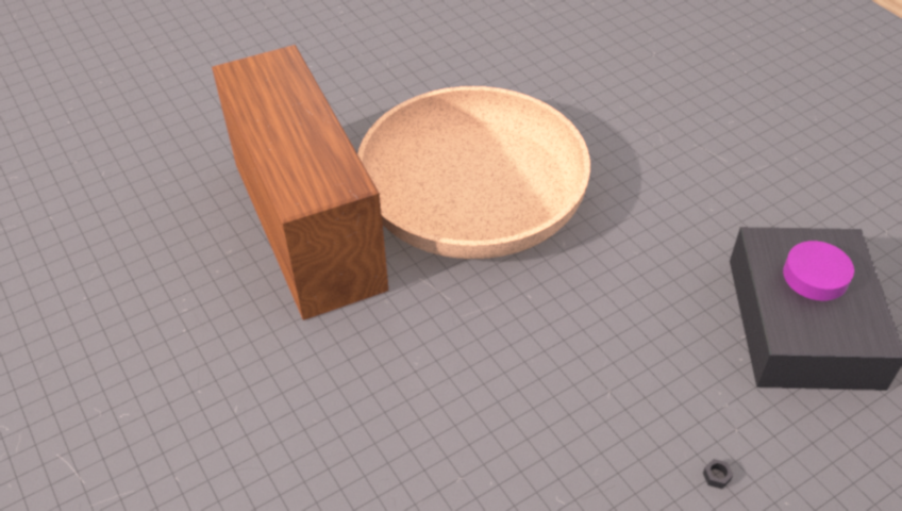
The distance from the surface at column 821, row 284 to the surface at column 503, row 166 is 16.8cm.
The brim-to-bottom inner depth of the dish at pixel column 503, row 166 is 1.7cm.
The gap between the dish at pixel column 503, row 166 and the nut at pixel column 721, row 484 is 12.6cm.
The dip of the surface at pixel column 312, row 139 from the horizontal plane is 0°.
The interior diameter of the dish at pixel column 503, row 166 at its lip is 10.9cm.
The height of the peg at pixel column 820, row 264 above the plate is 0.8cm.
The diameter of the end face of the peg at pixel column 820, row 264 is 2.7cm.
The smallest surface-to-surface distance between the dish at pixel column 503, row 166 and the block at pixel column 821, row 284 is 7.3cm.
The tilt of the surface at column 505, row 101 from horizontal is 82°.
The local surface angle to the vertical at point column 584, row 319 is 90°.
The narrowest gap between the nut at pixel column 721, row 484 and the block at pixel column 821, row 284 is 4.4cm.
